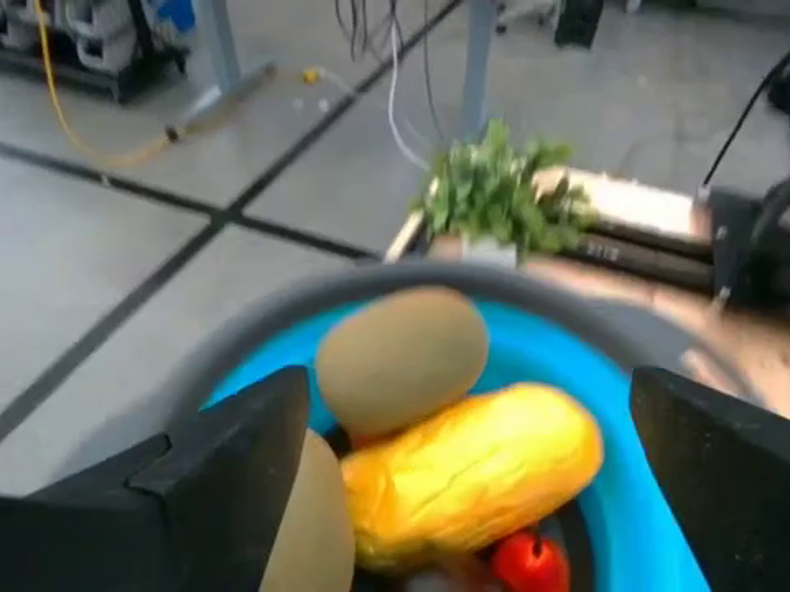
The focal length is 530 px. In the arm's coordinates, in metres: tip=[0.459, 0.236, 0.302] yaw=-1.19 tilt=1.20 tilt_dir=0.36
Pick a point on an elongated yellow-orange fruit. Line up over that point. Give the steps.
Elongated yellow-orange fruit: pixel (469, 464)
Where the gripper would land: (449, 581)
Offset right in the image ≈ 0.009 m
Offset up in the image ≈ 0.038 m
Image right, in the arm's axes = (cos(yaw), sin(yaw)) = (cos(-1.19), sin(-1.19)) = (0.372, -0.928)
Image up, in the arm's axes = (-sin(yaw), cos(yaw)) = (0.928, 0.372)
Move = offset right × image right + offset up × image up = 0.009 × (0.372, -0.928) + 0.038 × (0.928, 0.372) = (0.039, 0.006) m
New position = tip + move = (0.459, 0.236) + (0.039, 0.006) = (0.498, 0.242) m
Length of the move = √(0.039² + 0.006²) = 0.039 m
Lined up already (within 0.02 m)? 0.039 ≥ 0.02, so no
